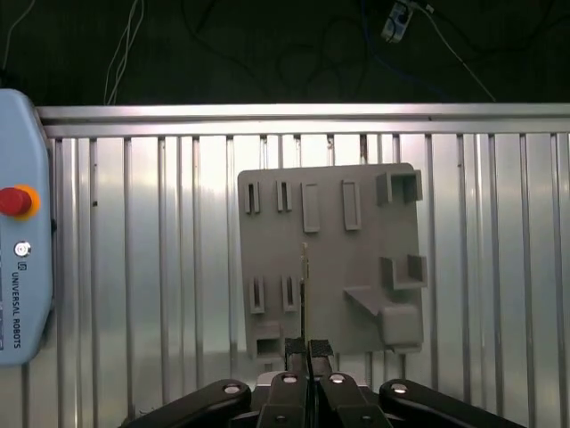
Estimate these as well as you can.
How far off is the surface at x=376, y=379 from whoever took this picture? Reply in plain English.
It's about 0.416 m away.
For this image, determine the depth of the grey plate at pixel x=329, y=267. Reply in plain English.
That's 0.409 m.
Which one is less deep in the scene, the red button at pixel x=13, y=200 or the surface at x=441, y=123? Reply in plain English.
I'd say the red button at pixel x=13, y=200.
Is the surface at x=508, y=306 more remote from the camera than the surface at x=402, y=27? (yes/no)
no
